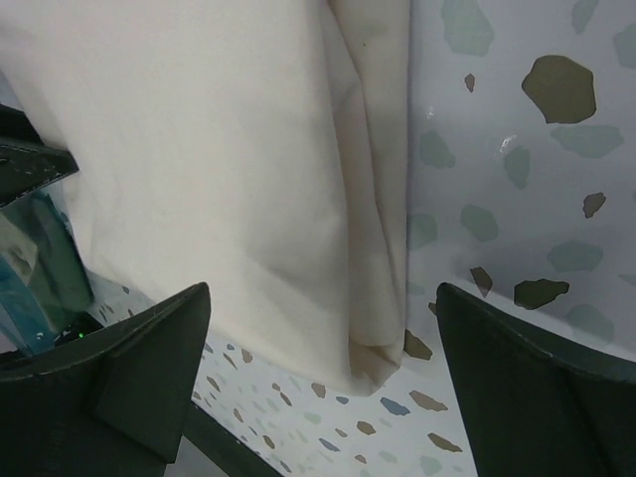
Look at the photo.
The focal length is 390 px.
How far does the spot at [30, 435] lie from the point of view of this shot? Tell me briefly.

Roughly 2.4 in.

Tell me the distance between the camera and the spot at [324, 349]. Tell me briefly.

Around 6.2 in.

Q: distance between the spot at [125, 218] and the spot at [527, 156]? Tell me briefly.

Approximately 8.4 in.

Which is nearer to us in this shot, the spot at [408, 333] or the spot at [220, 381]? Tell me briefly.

the spot at [408, 333]

